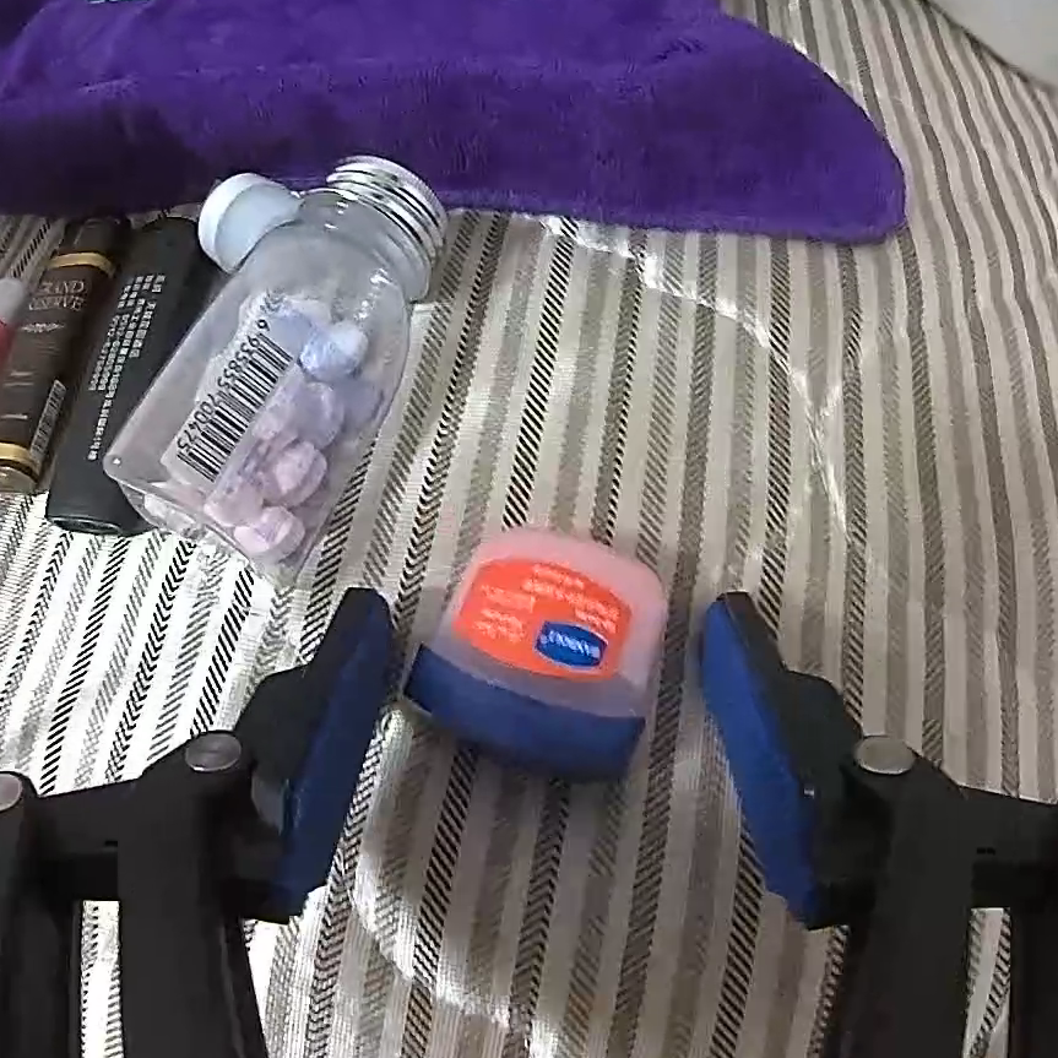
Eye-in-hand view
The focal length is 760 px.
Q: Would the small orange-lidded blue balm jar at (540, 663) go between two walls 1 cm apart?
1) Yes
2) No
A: 2
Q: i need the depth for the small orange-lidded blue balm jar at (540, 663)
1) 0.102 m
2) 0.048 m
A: 1
